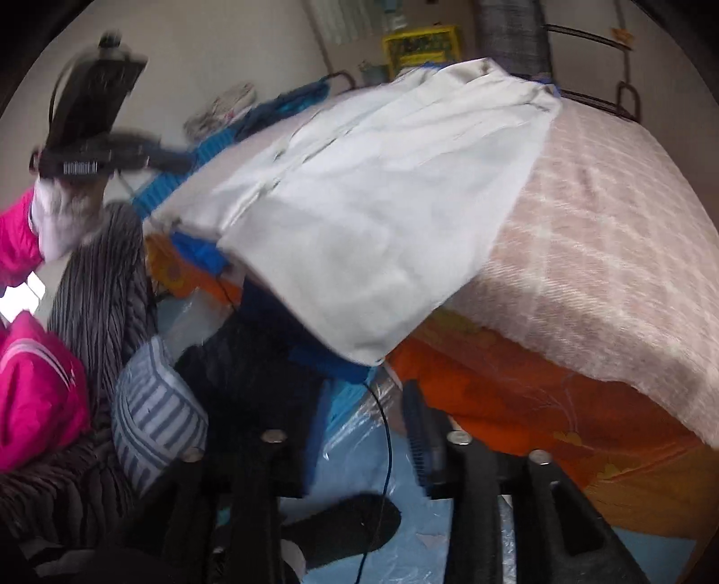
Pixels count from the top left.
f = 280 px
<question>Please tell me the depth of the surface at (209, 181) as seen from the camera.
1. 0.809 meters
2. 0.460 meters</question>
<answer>2</answer>
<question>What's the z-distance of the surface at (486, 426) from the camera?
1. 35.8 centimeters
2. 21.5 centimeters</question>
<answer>1</answer>
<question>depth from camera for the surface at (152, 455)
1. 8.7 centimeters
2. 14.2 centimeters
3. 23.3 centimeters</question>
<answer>3</answer>
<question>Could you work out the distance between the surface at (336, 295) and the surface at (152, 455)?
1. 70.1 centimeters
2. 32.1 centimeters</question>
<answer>2</answer>
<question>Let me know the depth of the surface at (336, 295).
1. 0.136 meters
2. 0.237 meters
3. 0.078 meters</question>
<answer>1</answer>
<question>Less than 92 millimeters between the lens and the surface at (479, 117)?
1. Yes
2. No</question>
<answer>2</answer>
